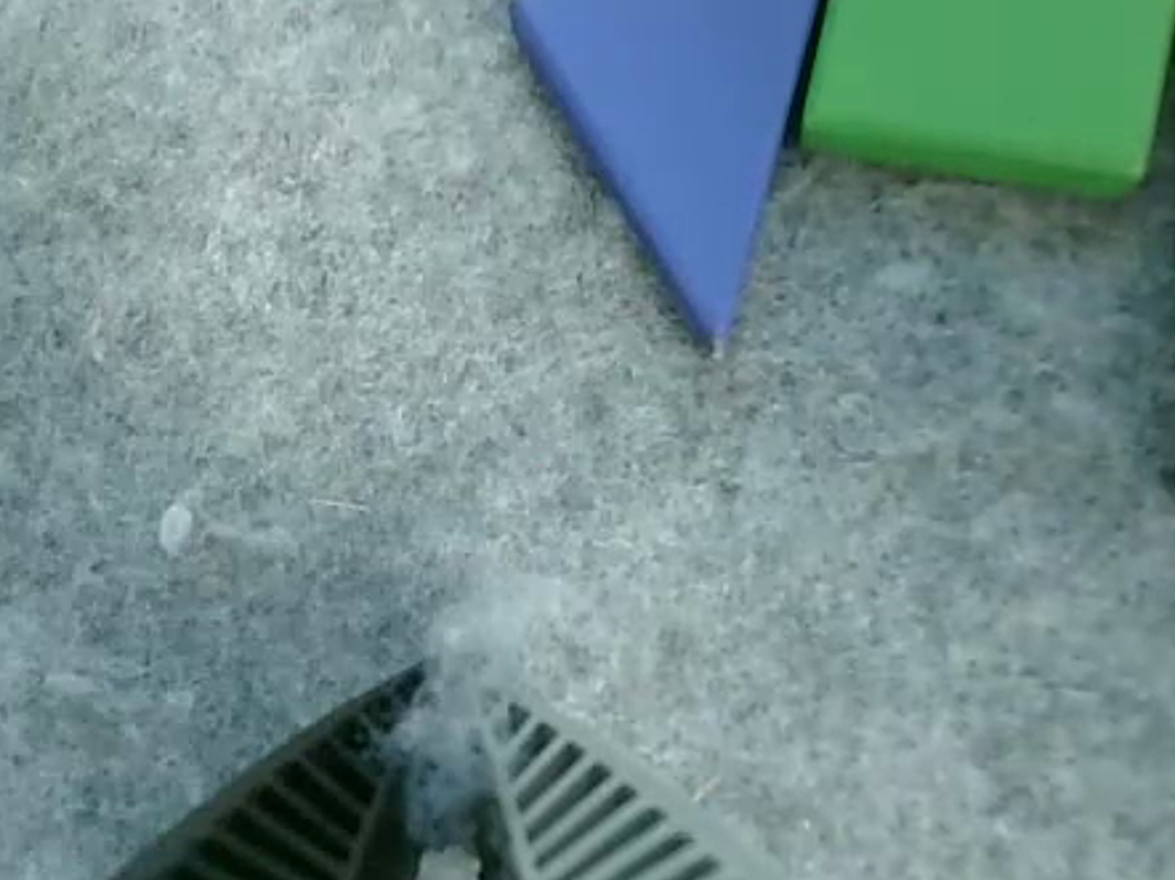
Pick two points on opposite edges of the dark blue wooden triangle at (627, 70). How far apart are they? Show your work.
True size ≈ 3.2 cm
Endpoints: (522, 45), (795, 112)
Size in pixels = √((795 − 522)² + (112 − 45)²) = 281 px
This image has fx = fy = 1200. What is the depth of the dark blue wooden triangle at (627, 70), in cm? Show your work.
Depth = focal length × true size / size in pixels = 1200 × 3.2 / 281 = 13.7 cm
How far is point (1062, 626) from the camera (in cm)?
12.6
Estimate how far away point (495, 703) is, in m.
0.125
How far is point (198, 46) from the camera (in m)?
0.154
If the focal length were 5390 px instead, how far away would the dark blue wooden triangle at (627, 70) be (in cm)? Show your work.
Depth = focal length × true size / size in pixels = 5390 × 3.2 / 281 = 61.4 cm
